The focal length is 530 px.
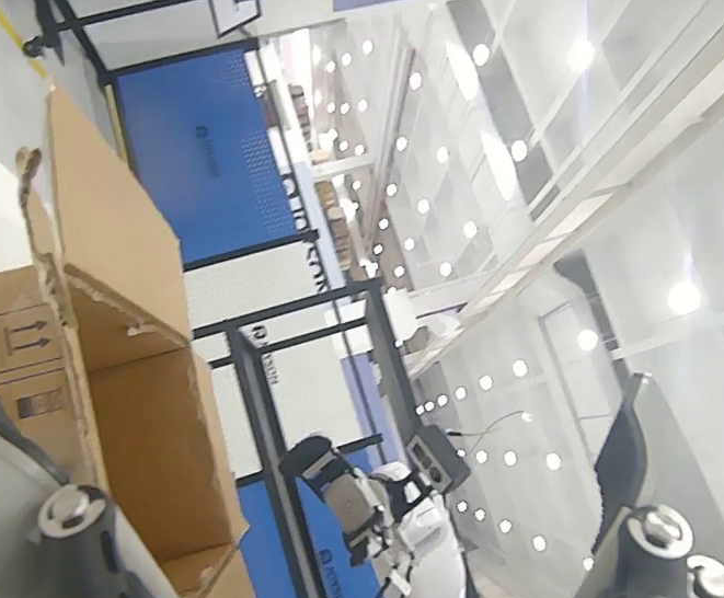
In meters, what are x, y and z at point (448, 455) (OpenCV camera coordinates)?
(0.088, 0.159, 0.522)

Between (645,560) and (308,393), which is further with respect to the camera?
(308,393)

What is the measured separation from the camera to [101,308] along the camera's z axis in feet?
1.272

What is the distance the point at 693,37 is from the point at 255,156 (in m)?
3.873

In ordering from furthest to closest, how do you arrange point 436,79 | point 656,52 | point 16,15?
point 436,79 → point 656,52 → point 16,15

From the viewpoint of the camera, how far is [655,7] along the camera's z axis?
4664mm

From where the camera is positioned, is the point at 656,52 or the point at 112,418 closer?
the point at 112,418

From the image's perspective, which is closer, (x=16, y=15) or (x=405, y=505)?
(x=405, y=505)

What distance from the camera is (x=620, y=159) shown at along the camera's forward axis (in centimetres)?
524.7

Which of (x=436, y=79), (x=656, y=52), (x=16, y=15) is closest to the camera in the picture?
(x=16, y=15)

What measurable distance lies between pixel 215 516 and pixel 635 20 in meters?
5.730

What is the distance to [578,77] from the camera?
5315 mm

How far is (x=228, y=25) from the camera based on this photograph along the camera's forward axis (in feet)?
10.737

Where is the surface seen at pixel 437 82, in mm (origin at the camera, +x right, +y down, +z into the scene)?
(788, -2239, 5671)

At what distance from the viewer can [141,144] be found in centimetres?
374.1

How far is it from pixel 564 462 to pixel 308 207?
14.529 ft

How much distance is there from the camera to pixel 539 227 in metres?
5.739

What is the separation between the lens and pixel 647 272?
18.497ft

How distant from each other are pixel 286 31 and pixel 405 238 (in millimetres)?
2840

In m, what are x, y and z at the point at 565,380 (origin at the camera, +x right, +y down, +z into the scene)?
(2.416, 0.960, 6.080)

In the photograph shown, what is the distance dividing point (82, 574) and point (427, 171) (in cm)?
628.1

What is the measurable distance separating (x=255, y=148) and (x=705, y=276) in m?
4.482

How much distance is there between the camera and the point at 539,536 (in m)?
6.146
